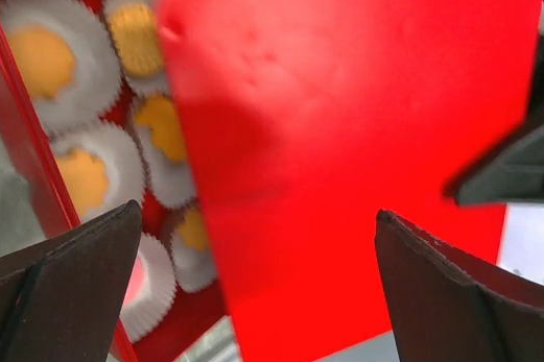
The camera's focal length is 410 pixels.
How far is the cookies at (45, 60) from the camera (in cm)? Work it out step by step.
Actual size ≈ 3.7 cm
Edge pixels: (30, 25), (58, 90)
Apparent size = √((58 - 30)² + (90 - 25)²) = 71 px
Depth = focal length × actual size / apparent size = 410 × 3.7 / 71 = 21.4 cm
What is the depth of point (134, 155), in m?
0.28
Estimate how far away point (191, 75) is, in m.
0.18
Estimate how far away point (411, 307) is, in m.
0.11
